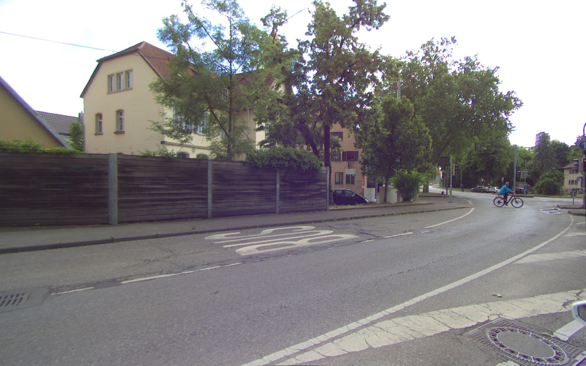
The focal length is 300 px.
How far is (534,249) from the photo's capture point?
283 inches

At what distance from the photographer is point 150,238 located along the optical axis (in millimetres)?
7637

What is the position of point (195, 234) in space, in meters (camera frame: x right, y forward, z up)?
(-2.75, 8.26, -1.31)

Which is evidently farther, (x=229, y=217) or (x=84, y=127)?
(x=84, y=127)

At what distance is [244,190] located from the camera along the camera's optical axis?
11.9 metres

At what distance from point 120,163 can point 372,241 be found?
25.4 feet

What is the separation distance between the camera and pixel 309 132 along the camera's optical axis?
1822 cm

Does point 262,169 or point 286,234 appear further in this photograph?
point 262,169

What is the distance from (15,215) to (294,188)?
30.3 ft

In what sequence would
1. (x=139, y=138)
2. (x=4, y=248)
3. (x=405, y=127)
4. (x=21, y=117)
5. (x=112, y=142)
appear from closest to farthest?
(x=4, y=248), (x=21, y=117), (x=405, y=127), (x=139, y=138), (x=112, y=142)

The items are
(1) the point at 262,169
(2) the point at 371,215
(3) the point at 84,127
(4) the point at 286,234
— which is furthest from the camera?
(3) the point at 84,127

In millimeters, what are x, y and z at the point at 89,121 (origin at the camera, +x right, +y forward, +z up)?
(-17499, 25610, 5186)

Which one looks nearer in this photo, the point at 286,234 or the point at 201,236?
the point at 201,236

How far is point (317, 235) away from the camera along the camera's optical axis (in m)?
8.69

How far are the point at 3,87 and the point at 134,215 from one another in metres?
12.0

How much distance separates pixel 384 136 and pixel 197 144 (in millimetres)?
14588

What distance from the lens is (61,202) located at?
861 cm

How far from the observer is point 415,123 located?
781 inches

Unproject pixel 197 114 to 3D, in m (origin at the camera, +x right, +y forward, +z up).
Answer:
(-3.57, 11.01, 2.50)

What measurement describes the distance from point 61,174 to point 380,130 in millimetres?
15767

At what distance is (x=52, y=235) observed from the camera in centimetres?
713

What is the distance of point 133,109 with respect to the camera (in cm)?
2291

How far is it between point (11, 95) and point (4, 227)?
10.9 m
